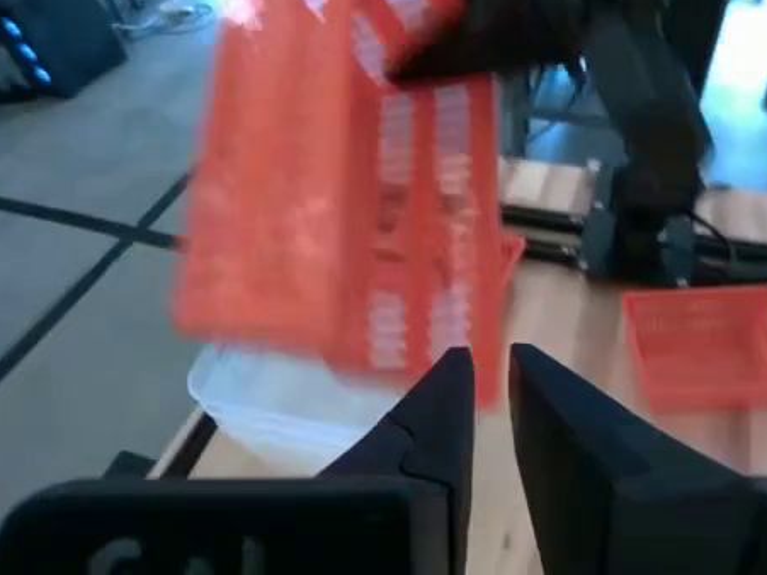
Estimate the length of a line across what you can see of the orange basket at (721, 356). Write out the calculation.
True size: about 12.2 cm
Edge pixels: (717, 289), (723, 408)
Size in the image = sqrt((723 - 717)^2 + (408 - 289)^2) = 119 px
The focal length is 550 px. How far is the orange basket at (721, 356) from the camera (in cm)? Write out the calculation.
Distance = focal length * true size / size in the image = 550 * 12.2 / 119 = 56.4 cm
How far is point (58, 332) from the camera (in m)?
1.82
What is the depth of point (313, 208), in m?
0.18
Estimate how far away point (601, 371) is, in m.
0.56
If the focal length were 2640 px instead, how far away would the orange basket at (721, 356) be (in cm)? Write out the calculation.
Distance = focal length * true size / size in the image = 2640 * 12.2 / 119 = 270.7 cm
